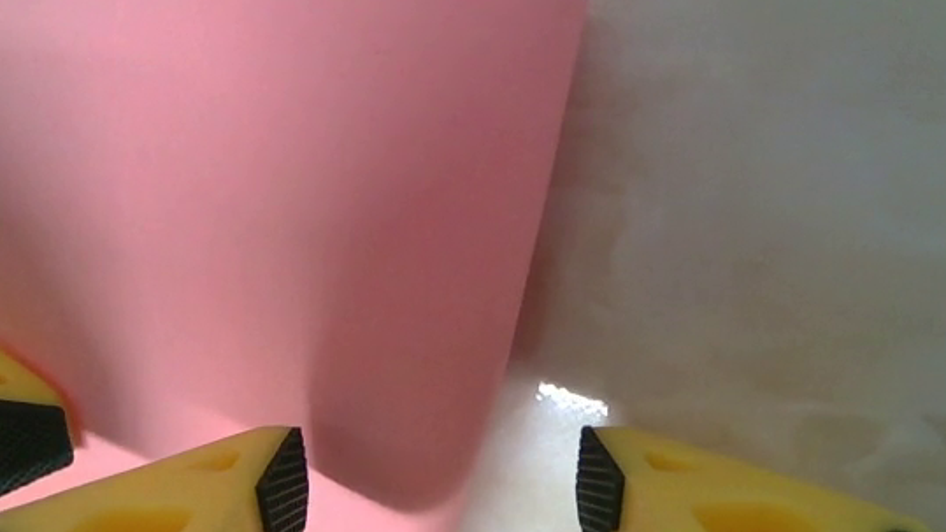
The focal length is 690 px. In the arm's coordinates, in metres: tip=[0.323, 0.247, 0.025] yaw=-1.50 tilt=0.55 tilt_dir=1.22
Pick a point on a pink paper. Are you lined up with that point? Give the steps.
Pink paper: pixel (269, 104)
Spot straight below the gripper: (484, 416)
Offset right in the picture ≈ -0.030 m
Offset up in the picture ≈ 0.046 m
Picture right, in the arm's axes = (cos(yaw), sin(yaw)) = (cos(-1.50), sin(-1.50)) = (0.071, -0.997)
Picture up, in the arm's axes = (-sin(yaw), cos(yaw)) = (0.997, 0.071)
Move = offset right · picture right + offset up · picture up = -0.030 · (0.071, -0.997) + 0.046 · (0.997, 0.071) = (0.044, 0.033) m
New position = tip + move = (0.323, 0.247) + (0.044, 0.033) = (0.367, 0.280) m
Distance to move = √(0.044² + 0.033²) = 0.055 m
Lined up (within 0.02 m)? 0.055 ≥ 0.02, so no
